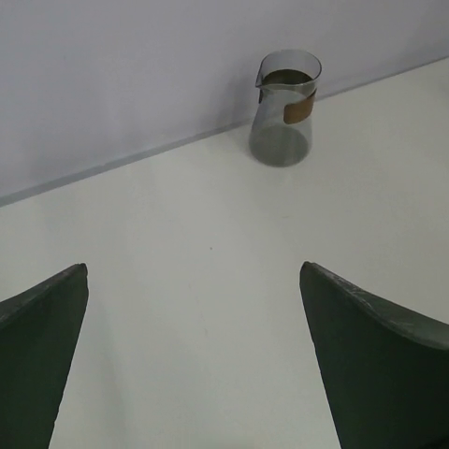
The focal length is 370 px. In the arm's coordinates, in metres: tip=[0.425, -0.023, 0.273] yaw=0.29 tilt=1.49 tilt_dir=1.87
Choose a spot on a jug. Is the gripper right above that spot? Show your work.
Jug: pixel (289, 72)
Spot straight below the gripper: (224, 394)
Offset right in the image ≈ 0.105 m
Offset up in the image ≈ 0.356 m
Image right, in the arm's axes = (cos(yaw), sin(yaw)) = (cos(0.29), sin(0.29)) = (0.958, 0.286)
Image up, in the arm's axes = (-sin(yaw), cos(yaw)) = (-0.286, 0.958)
Move = offset right * image right + offset up * image up = 0.105 * (0.958, 0.286) + 0.356 * (-0.286, 0.958) = (-0.001, 0.371) m
New position = tip + move = (0.425, -0.023) + (-0.001, 0.371) = (0.424, 0.348) m
Distance to move = sqrt((-0.001)^2 + 0.371^2) = 0.371 m
Lined up (within 0.02 m)? 0.371 >= 0.02, so no
